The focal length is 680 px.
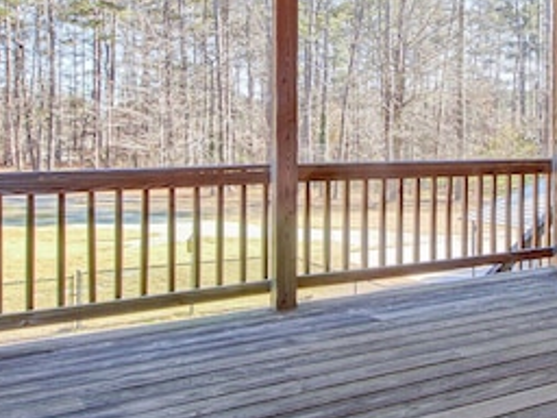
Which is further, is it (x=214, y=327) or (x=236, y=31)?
(x=236, y=31)

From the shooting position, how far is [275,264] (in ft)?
13.4

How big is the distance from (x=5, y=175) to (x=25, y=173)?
89mm

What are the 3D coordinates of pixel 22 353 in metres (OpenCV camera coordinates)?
(-1.15, 0.64, 3.43)

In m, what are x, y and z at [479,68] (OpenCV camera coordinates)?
(3.34, -2.31, 10.78)

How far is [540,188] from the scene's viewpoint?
5848 mm

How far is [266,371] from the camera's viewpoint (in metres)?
3.03

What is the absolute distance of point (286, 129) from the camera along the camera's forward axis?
13.1 ft

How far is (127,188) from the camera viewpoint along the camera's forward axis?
376cm

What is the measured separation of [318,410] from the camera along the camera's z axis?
8.42 feet

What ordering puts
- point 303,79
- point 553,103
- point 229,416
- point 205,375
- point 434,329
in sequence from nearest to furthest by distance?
point 229,416, point 205,375, point 434,329, point 553,103, point 303,79

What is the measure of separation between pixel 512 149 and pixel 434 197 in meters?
7.41

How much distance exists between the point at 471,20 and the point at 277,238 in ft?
26.1

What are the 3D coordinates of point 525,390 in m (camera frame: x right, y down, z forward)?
(0.97, 0.70, 2.66)

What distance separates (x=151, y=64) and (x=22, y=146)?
1764 mm

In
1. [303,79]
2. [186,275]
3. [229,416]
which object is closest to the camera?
[229,416]

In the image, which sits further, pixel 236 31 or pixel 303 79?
pixel 303 79

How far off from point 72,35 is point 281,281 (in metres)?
3.76

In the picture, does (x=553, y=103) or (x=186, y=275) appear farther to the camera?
(x=186, y=275)

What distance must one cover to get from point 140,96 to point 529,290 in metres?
4.47

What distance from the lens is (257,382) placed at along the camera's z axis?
9.52ft

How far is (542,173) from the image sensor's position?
16.7 ft

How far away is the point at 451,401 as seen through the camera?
2.58 metres
